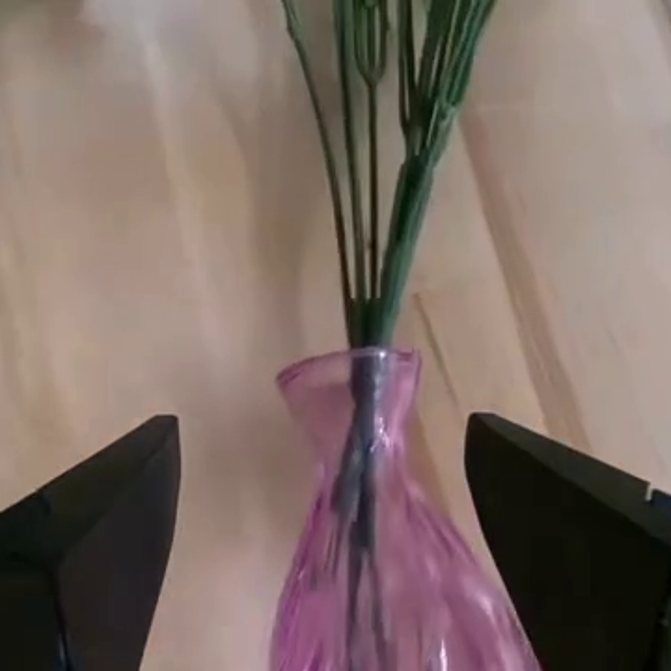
Prompt: Based on the wrist camera, what up or down move of the end effector aligns it with the pink vase, in cm? Return JSON. Use signs: + is down.
Response: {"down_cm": 5.8}

Prompt: Given the gripper's current pointing direction, how far ahead of the fingertips is the pink vase, in cm? Return JSON.
Response: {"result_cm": 1.9}

Prompt: What side-to-side motion aligns the claw with the pink vase, in cm? Return JSON. Use signs: + is left.
Response: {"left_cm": -1.9}

